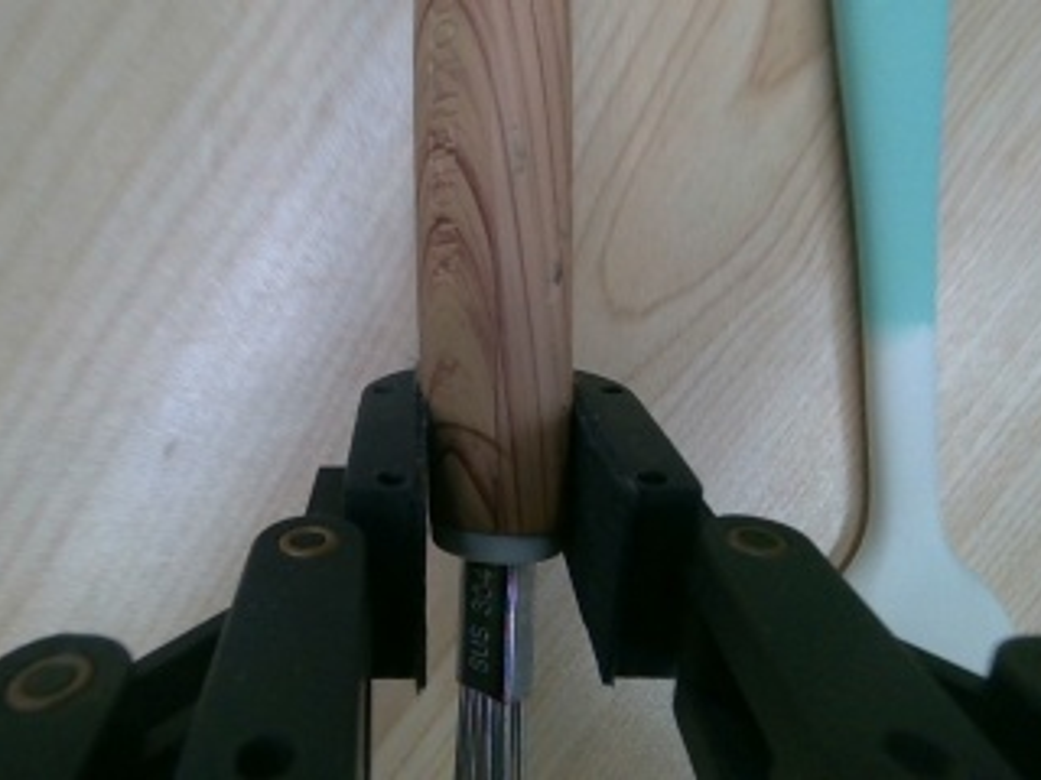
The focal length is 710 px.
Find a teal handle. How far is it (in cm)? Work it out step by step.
Location: (892, 30)
Endpoints: (850, 164), (938, 164)
Span in pixels = 938 − 850 = 88 px
True span ≈ 1.3 cm
Depth = focal length × true span / span in pixels = 710 × 1.3 / 88 = 10.5 cm
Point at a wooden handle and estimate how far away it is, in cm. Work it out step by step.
Location: (492, 388)
Endpoints: (421, 268), (570, 268)
Span in pixels = 570 − 421 = 149 px
True span ≈ 1.8 cm
Depth = focal length × true span / span in pixels = 710 × 1.8 / 149 = 8.6 cm
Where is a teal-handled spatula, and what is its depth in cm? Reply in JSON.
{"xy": [935, 602], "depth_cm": 12.2}
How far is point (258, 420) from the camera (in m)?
0.12
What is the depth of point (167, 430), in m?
0.12
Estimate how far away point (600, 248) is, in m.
0.12
